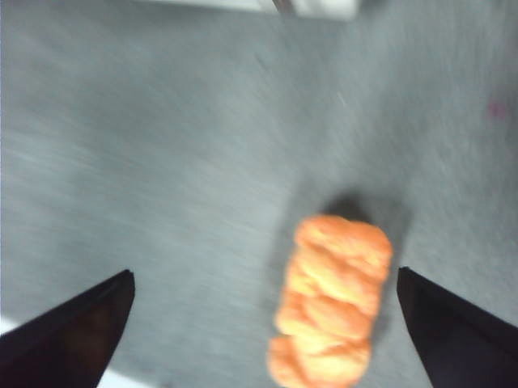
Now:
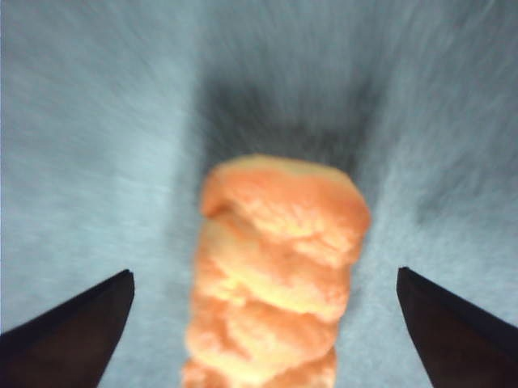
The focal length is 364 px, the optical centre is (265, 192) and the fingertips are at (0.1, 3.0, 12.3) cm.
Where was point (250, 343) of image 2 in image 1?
[317, 317]
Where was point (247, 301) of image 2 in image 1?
[317, 293]
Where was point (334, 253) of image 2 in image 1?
[370, 267]
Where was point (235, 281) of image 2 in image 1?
[312, 279]
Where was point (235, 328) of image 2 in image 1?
[309, 308]
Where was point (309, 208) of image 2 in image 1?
[357, 239]
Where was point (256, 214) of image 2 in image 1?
[327, 240]
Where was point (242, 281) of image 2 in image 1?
[316, 280]
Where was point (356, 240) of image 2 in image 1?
[382, 259]
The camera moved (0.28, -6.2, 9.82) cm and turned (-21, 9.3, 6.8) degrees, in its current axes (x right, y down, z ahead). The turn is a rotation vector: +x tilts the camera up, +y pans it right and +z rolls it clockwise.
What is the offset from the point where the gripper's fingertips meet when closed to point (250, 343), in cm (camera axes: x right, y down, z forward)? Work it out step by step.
Match in image 1: (317, 317)
Lens distortion: small
Without the rotation = (317, 317) rotated by (21, -9.3, -6.8) degrees = (262, 175)
Shift in y = 175 - 343 = -168 px
Pixels from centre = 175 - 192 = -17 px
Depth = (focal length · move down - pixels from centre · move ahead) / shift = (364 · (-6.2) - (-17) · 9.82) / (-168) = (-2256.8 - (-166.94)) / (-168) = -2089.86 / (-168) = 12.4 cm
Right of the camera = (x - centre x) · depth / focal length = (250 - 265) · 12.4 / 364 = -0.5 cm
Down from the camera = (y - centre y) · depth / focal length = (343 - 192) · 12.4 / 364 = 5.1 cm
From the fingertips = (right, down, depth) - fingertips = (-0.5, 5.1, 12.4) - (0.1, 3.0, 12.3) = (-0.6, 2.1, 0.1) cm
Between the fingers? no
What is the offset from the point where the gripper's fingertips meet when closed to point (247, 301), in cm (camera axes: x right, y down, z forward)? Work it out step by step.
Match in image 1: (317, 293)
Lens distortion: small
Without the rotation = (317, 293) rotated by (21, -9.3, -6.8) degrees = (260, 154)
Shift in y = 154 - 301 = -147 px
Pixels from centre = 154 - 192 = -38 px
Depth = (focal length · move down - pixels from centre · move ahead) / shift = (364 · (-6.2) - (-38) · 9.82) / (-147) = (-2256.8 - (-373.16)) / (-147) = -1883.64 / (-147) = 12.8 cm
Right of the camera = (x - centre x) · depth / focal length = (247 - 265) · 12.8 / 364 = -0.6 cm
Down from the camera = (y - centre y) · depth / focal length = (301 - 192) · 12.8 / 364 = 3.8 cm
From the fingertips = (right, down, depth) - fingertips = (-0.6, 3.8, 12.8) - (0.1, 3.0, 12.3) = (-0.7, 0.8, 0.5) cm
Between the fingers? maybe
